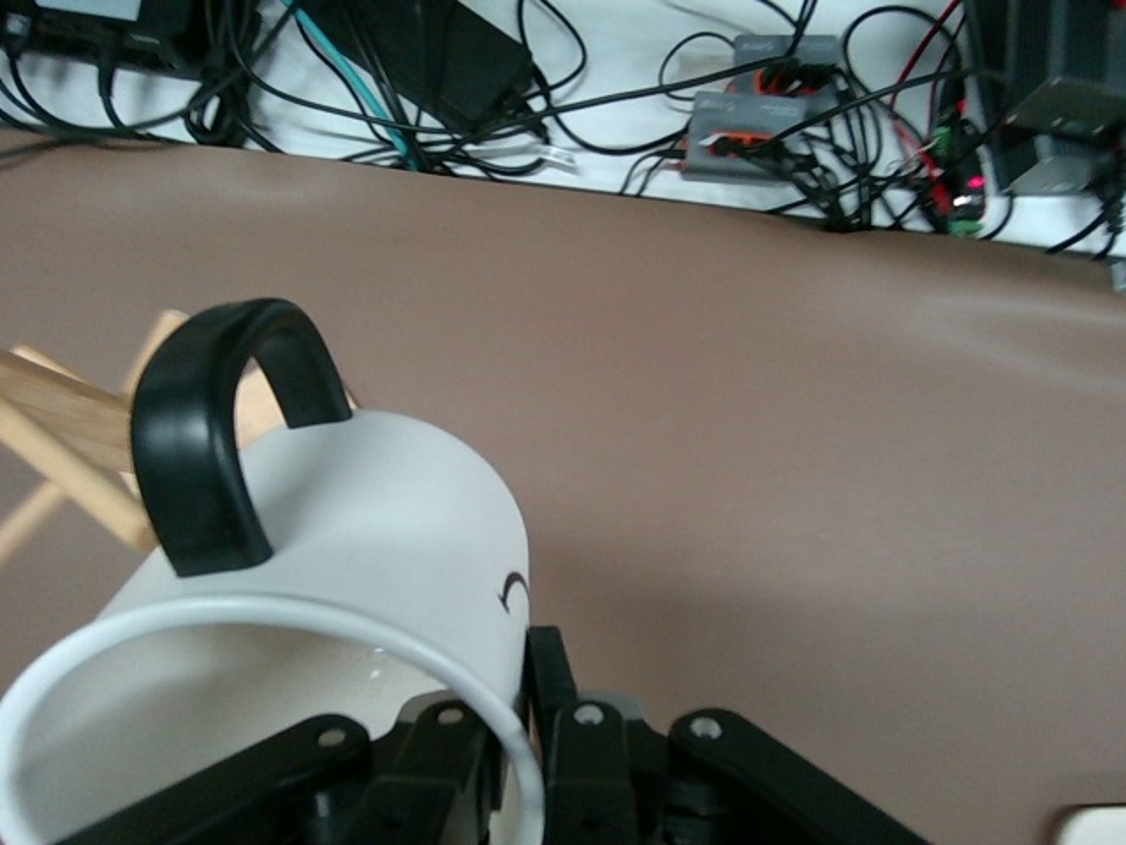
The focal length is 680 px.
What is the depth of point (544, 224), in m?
0.552
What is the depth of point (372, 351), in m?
0.520
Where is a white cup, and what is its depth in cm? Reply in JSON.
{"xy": [389, 594], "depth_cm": 11.6}
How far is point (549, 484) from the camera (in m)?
0.514
